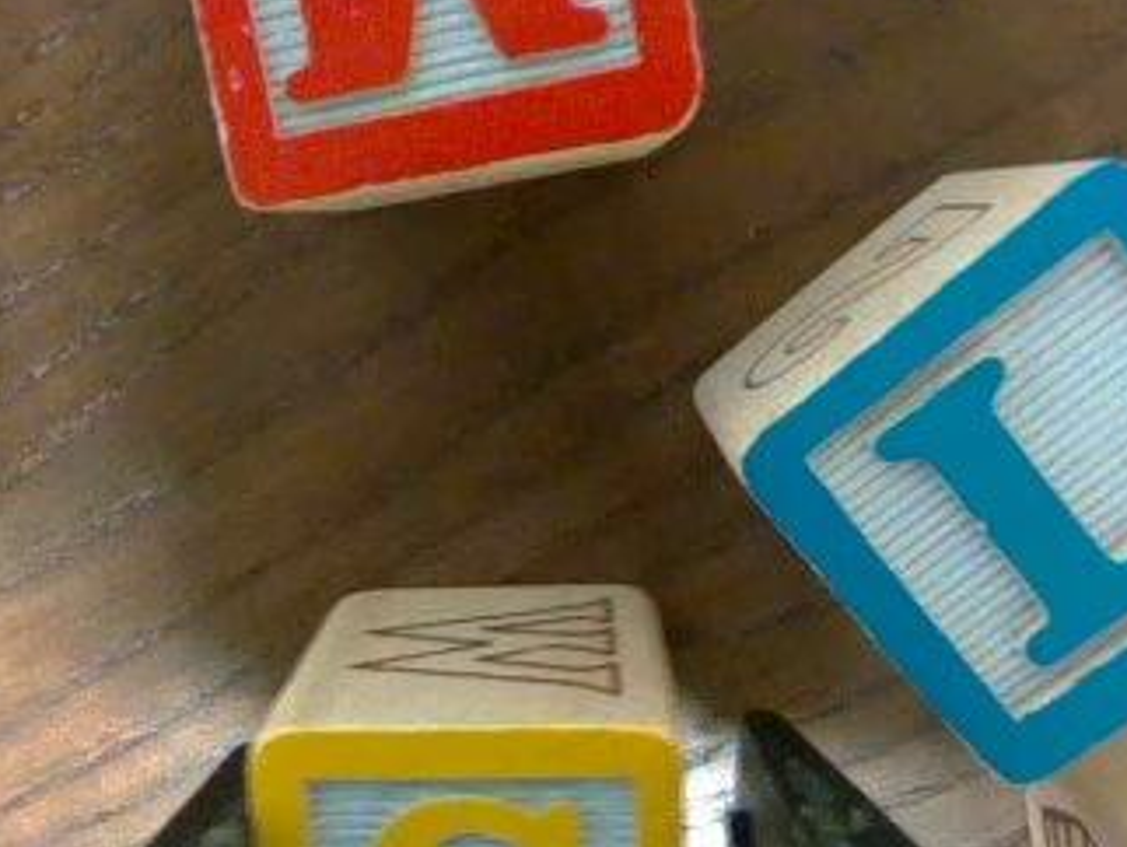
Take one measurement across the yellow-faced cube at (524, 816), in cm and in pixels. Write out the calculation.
Real size ≈ 2.8 cm
Edges: (257, 821), (677, 814)
Apparent size = √((677 - 257)² + (821 - 814)²) = 420 px
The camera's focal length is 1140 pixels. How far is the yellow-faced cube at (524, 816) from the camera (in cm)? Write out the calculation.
Depth = focal length × real size / apparent size = 1140 × 2.8 / 420 = 7.6 cm
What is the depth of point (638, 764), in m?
0.074
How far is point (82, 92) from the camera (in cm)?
10.3
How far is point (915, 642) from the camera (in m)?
0.073
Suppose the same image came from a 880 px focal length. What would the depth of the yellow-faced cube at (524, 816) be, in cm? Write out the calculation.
Depth = focal length × real size / apparent size = 880 × 2.8 / 420 = 5.9 cm
